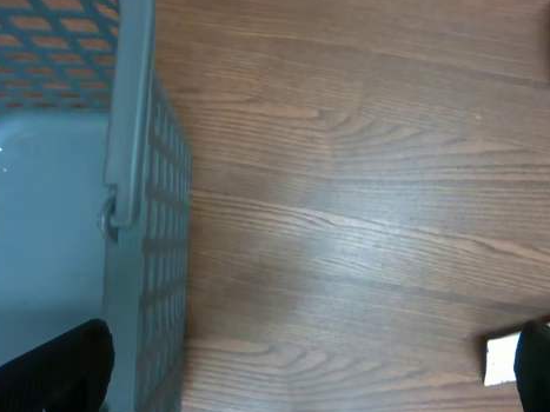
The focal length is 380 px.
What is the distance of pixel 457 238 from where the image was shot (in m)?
0.447

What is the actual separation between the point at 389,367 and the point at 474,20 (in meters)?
0.449

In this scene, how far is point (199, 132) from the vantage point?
0.468 meters

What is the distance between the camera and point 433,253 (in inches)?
17.58

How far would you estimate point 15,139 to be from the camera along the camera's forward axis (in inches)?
18.36

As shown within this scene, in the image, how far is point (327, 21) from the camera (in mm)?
475

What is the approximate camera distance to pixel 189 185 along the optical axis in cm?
43.9

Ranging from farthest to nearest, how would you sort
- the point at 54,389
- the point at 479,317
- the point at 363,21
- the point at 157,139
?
the point at 363,21, the point at 479,317, the point at 157,139, the point at 54,389

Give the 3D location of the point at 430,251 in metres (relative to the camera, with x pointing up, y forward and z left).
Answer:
(-0.055, 0.447, -0.188)

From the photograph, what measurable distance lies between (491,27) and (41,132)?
0.570m

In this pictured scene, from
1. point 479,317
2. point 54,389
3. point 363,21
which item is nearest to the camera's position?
point 54,389

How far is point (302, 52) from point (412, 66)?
140mm

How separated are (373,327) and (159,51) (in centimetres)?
42.1

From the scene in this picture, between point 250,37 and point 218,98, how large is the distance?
8.7 cm

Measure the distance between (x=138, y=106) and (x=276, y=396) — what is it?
374mm

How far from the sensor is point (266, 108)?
0.468 metres

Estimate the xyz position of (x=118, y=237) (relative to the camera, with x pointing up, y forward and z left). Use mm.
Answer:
(-15, 186, 73)

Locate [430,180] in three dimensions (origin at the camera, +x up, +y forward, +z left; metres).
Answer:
(0.031, 0.454, -0.191)

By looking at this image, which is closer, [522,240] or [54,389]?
[54,389]

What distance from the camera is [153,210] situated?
0.265 m

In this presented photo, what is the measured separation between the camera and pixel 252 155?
463 mm

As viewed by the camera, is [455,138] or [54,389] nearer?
[54,389]

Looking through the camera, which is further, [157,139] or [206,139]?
[206,139]
